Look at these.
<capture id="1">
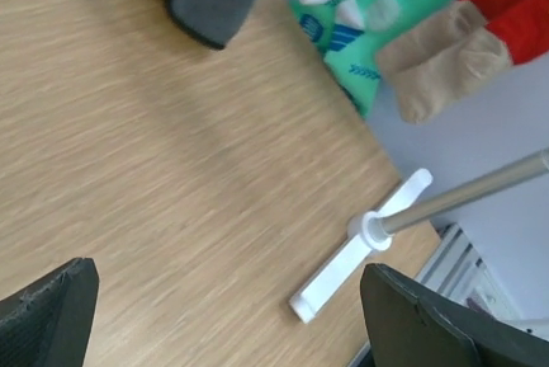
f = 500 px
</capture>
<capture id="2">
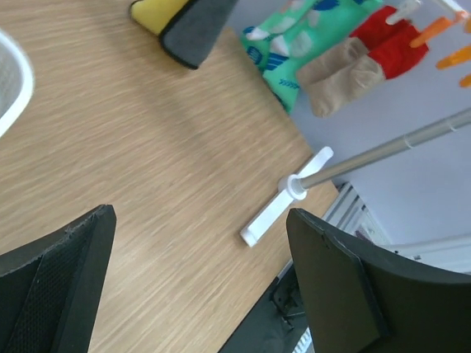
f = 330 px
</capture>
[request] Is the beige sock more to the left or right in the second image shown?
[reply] right
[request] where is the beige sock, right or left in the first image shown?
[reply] right
